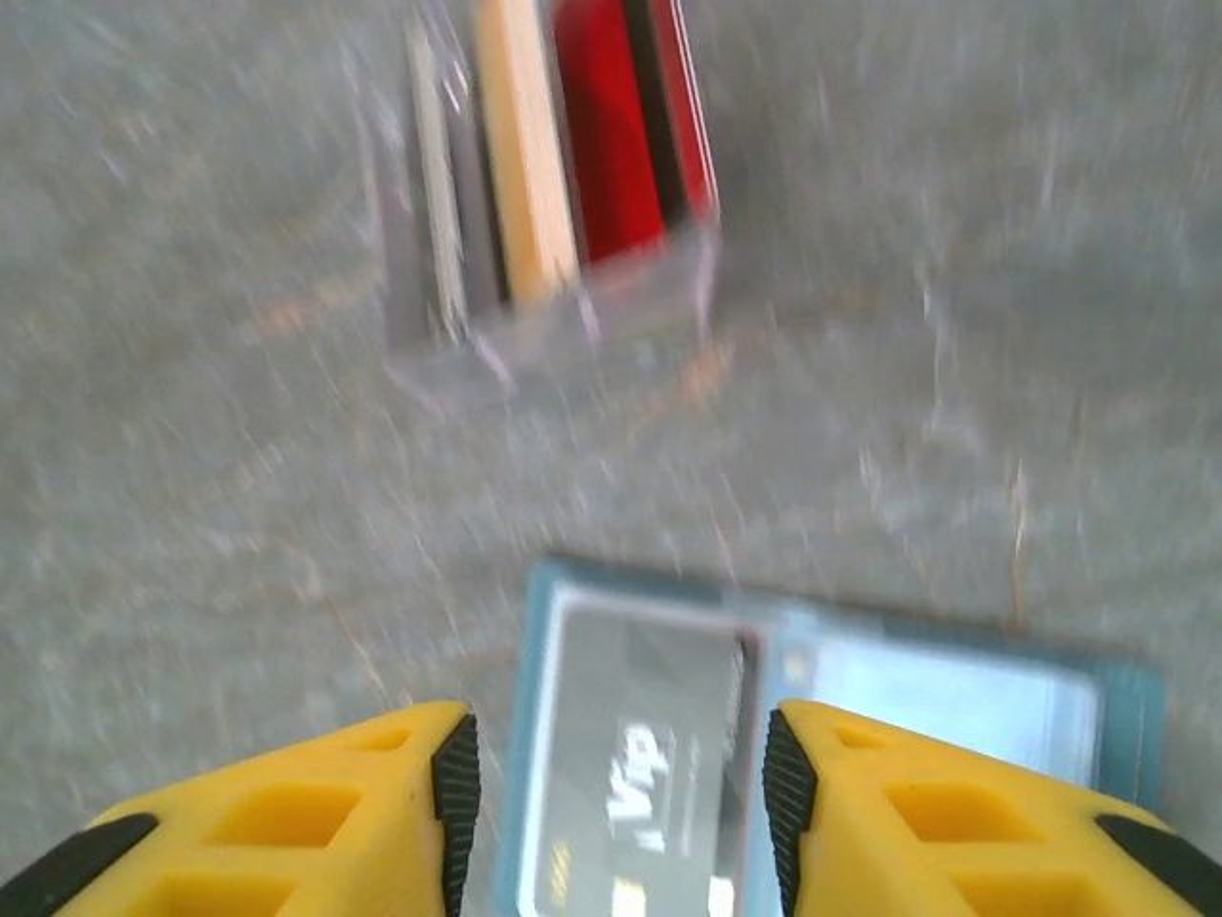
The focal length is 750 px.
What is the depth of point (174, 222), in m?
0.306
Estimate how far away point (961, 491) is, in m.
0.183
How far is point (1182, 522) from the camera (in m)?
0.164
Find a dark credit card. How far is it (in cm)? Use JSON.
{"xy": [652, 759], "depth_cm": 19.7}
